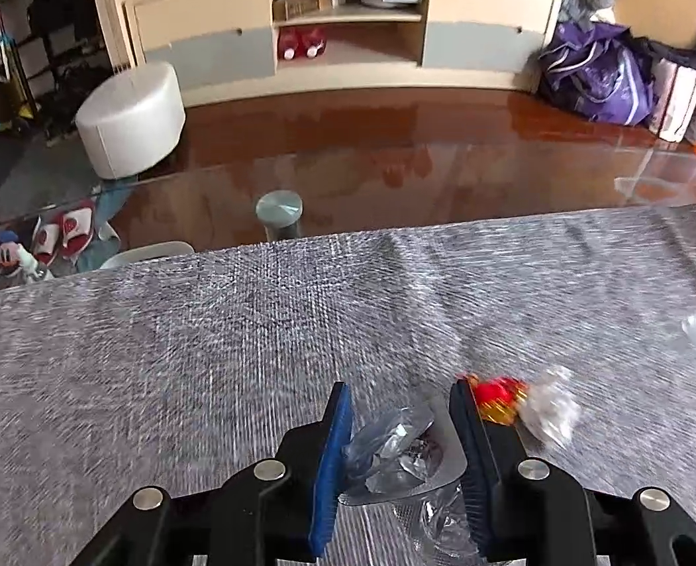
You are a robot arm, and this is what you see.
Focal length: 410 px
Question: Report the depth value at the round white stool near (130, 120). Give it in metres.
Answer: about 0.888 m

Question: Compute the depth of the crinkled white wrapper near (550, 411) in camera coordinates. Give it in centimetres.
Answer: about 20.6 cm

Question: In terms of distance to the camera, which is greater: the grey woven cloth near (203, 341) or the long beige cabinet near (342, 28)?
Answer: the long beige cabinet

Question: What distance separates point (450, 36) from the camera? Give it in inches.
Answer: about 46.9 in

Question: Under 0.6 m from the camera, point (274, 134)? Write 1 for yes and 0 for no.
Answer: 0

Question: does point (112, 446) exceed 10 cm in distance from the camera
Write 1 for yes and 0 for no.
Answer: 1

